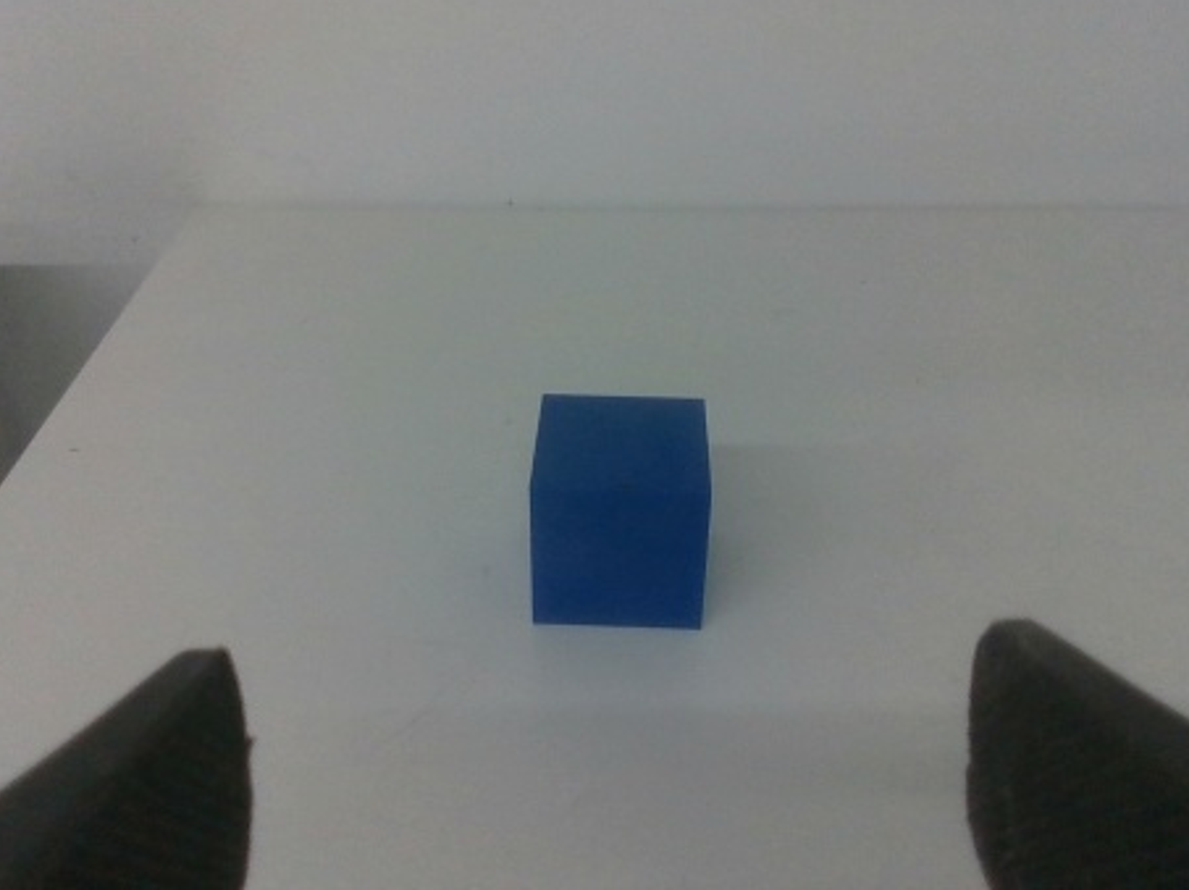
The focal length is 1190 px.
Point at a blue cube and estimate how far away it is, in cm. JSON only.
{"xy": [618, 492], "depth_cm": 32.4}
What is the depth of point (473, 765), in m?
0.31
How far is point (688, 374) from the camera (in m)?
0.48
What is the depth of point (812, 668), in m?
0.34
